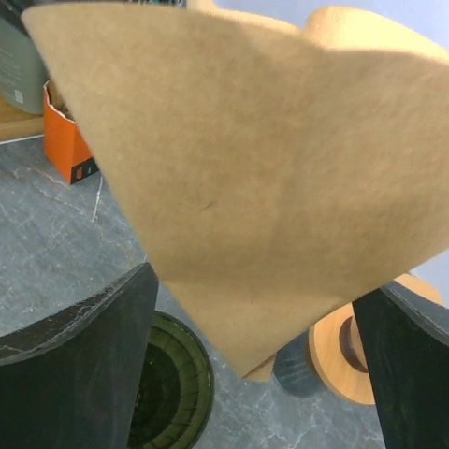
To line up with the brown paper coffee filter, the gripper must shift right.
